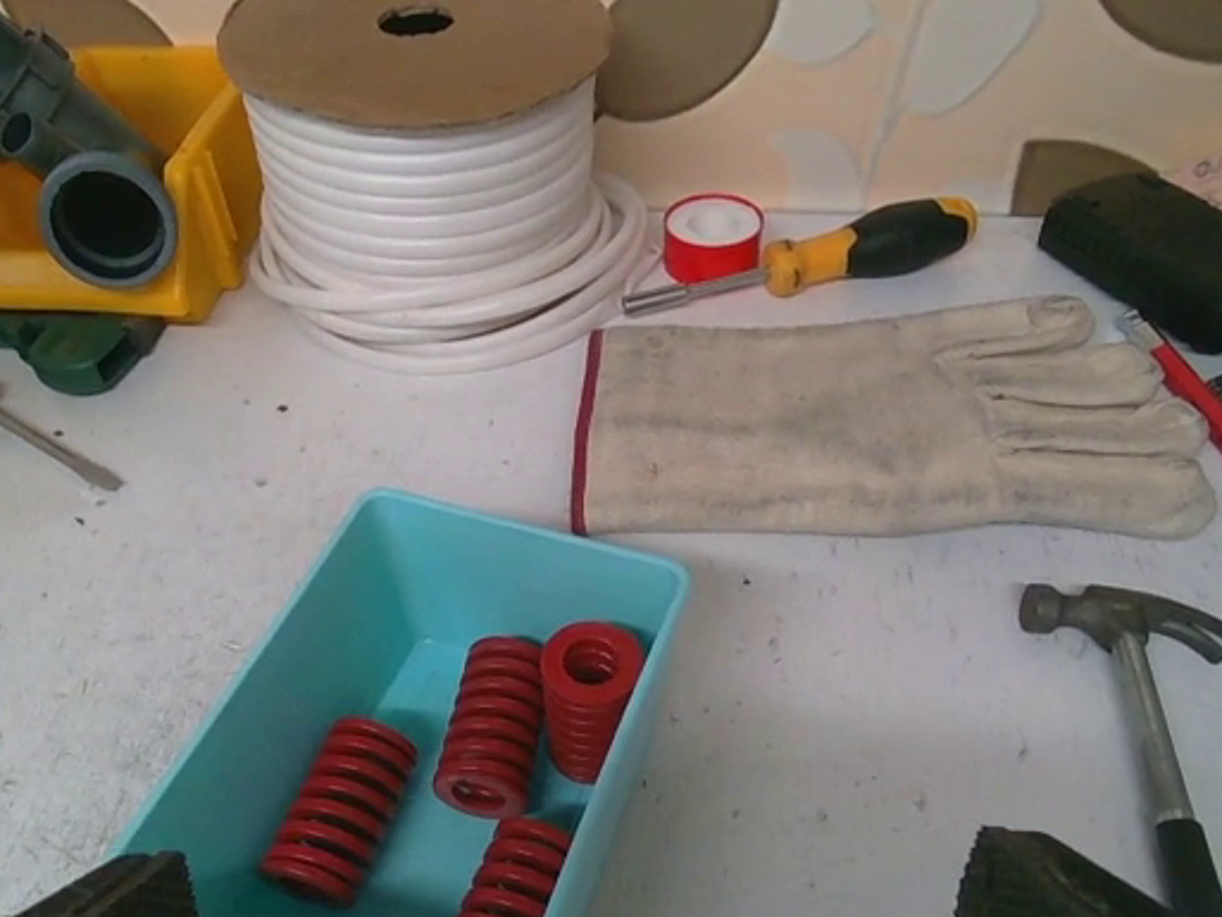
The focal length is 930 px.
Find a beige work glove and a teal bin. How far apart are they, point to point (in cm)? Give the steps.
Beige work glove: pixel (977, 415), depth: about 36.4 cm
Teal bin: pixel (418, 577), depth: about 31.6 cm
Offset in the image plane: about 22.3 cm
Depth offset = 36.4 - 31.6 = 4.8 cm
Straight-line distance = sqrt(offset in the image plane^2 + depth offset^2) = sqrt(22.3^2 + 4.8^2) = 22.8 cm
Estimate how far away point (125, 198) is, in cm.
42.5
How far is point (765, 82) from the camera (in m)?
0.494
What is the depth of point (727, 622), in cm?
33.9
